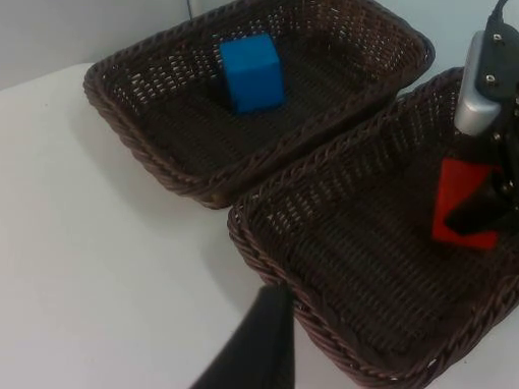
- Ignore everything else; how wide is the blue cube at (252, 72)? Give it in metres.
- About 0.051 metres.
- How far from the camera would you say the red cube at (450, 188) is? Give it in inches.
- About 19.3 inches.
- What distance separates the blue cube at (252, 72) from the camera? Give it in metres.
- About 0.571 metres.
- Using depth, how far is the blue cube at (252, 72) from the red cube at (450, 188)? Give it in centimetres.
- About 20.8 centimetres.
